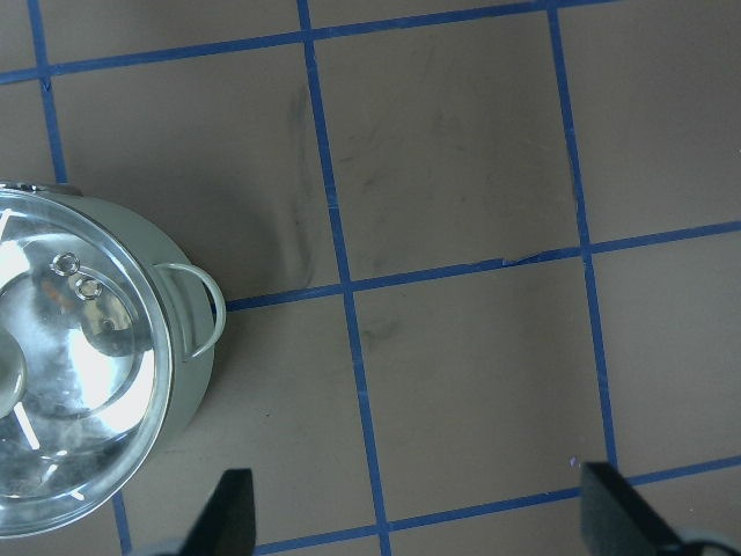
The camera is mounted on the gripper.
In the photo, the lid is found to the left of the gripper.
The gripper's remaining advance to be level with the lid is two hundred fifty-six millimetres.
